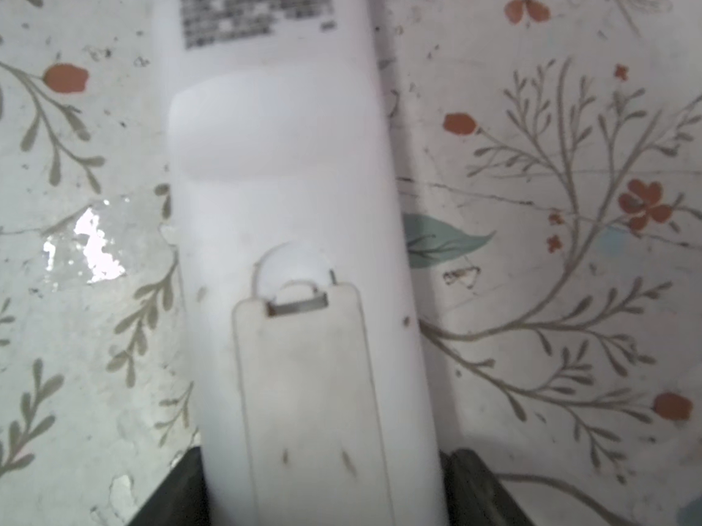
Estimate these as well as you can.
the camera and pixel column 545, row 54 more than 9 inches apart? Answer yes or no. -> No
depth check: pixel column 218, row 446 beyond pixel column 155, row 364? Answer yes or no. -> No
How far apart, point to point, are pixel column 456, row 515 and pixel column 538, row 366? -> 1.5 inches
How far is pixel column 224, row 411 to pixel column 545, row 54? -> 4.3 inches
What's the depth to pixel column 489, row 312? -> 4.1 inches
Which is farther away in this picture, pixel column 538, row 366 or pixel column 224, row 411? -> Pixel column 538, row 366
